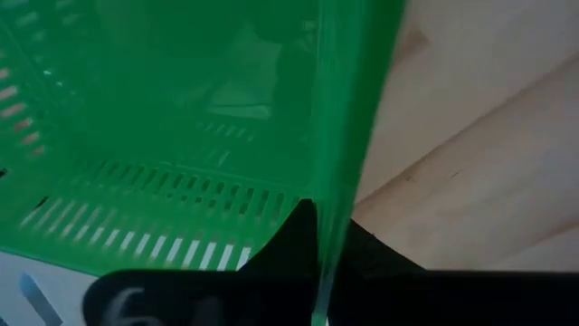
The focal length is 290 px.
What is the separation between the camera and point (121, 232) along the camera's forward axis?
0.635 ft

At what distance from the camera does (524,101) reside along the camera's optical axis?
20.3 centimetres

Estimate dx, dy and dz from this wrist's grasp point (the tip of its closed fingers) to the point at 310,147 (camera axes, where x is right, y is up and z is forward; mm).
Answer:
(4, 33, 108)

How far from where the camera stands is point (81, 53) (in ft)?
0.675

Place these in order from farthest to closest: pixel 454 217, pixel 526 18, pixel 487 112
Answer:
pixel 454 217
pixel 487 112
pixel 526 18

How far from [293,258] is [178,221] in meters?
0.161

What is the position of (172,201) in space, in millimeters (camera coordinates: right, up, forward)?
(-88, -26, 215)

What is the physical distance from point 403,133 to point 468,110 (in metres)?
0.047

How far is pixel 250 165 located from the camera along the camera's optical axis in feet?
0.759

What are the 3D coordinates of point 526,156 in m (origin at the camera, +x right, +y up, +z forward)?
(0.181, 0.007, 0.223)

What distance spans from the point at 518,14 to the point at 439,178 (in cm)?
12.4

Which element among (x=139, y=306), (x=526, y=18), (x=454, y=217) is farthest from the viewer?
(x=454, y=217)

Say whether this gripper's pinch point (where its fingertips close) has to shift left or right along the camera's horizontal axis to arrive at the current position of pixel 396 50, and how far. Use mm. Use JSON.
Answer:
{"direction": "right", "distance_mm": 61}

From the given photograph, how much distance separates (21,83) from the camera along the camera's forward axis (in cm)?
21.1

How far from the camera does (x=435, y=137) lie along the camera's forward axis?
0.226m

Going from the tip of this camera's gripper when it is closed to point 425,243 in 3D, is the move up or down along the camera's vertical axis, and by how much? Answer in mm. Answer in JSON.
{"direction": "down", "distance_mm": 55}

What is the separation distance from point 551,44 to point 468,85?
0.163 ft

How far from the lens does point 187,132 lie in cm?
22.5

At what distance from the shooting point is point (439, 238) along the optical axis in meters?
0.276

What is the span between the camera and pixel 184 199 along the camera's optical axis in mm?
217

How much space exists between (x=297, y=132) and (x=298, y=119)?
1.1 centimetres

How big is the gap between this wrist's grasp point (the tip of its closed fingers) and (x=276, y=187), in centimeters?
12.6

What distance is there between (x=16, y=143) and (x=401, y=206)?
308 millimetres

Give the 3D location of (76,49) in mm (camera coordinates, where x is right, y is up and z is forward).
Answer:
(-152, 82, 204)

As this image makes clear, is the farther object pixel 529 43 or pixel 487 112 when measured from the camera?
pixel 487 112

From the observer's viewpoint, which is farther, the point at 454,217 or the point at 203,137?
the point at 454,217

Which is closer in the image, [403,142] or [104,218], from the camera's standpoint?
[104,218]
